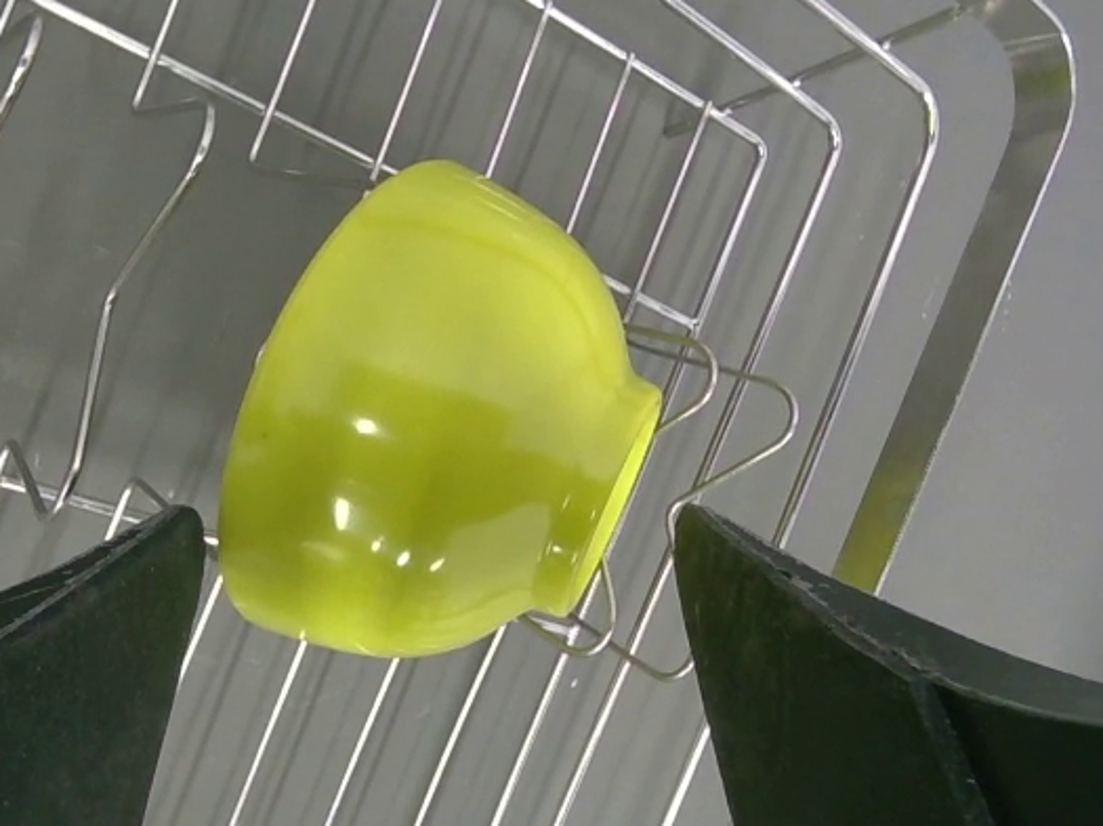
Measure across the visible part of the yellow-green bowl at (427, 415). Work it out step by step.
True size ≈ 9.7 cm
Edges: (345, 652), (539, 210)
Apparent size = √((539 − 345)² + (652 − 210)²) = 483 px
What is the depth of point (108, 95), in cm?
21.1
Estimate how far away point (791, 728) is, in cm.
9.8
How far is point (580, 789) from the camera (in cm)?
31.6
